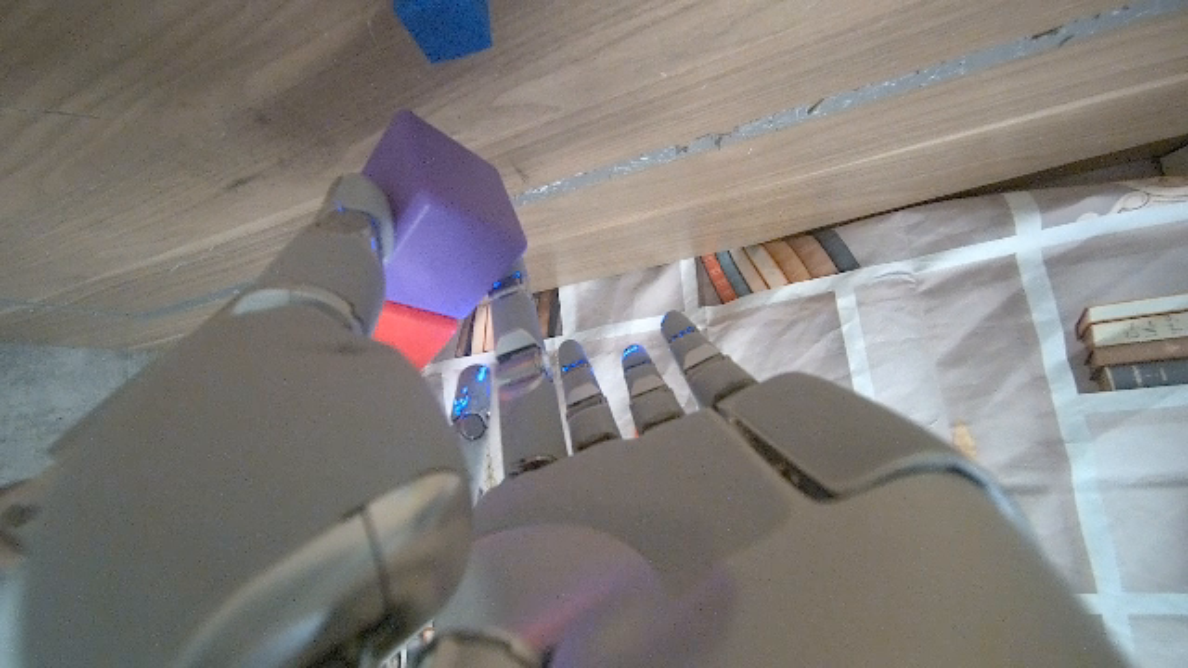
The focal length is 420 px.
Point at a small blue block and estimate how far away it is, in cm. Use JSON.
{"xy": [439, 34], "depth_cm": 14.9}
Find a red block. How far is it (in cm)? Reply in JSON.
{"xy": [414, 331], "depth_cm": 14.7}
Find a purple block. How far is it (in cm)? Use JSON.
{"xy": [459, 232], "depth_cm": 13.0}
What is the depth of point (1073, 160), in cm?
39.0
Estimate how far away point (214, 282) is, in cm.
42.2
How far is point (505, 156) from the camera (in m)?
0.271
